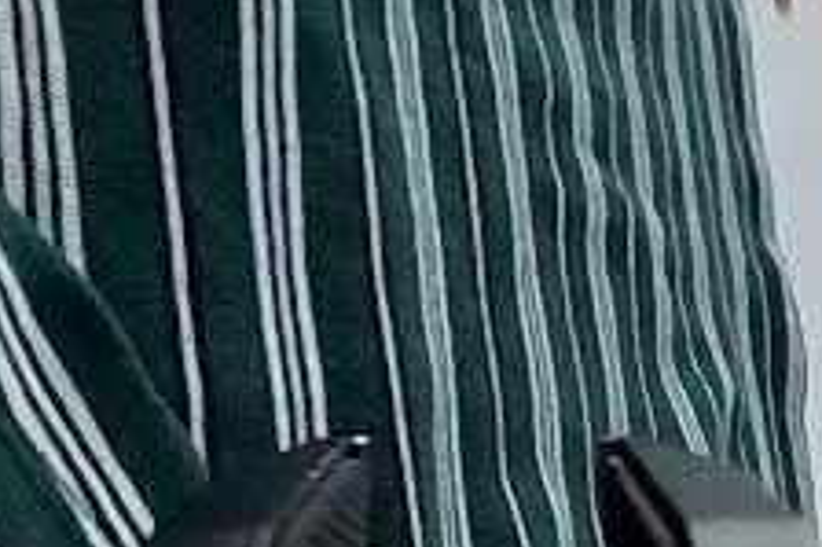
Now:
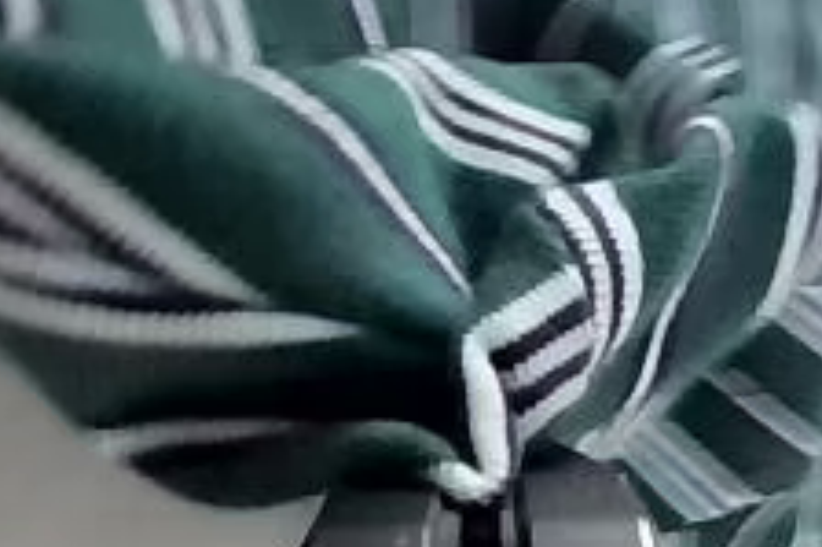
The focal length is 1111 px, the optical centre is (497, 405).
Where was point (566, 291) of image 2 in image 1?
moved
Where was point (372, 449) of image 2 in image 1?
moved
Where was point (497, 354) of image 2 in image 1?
moved
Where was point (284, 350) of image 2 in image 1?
moved
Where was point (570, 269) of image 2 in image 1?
moved
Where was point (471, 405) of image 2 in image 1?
moved
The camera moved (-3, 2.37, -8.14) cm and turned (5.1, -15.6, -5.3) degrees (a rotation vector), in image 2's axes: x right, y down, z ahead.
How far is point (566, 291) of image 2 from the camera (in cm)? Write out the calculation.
Match in image 1: it moved, so can't triangulate
Depth ≈ 10.0 cm
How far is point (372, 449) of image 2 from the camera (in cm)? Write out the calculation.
Match in image 1: it moved, so can't triangulate
Depth ≈ 8.8 cm
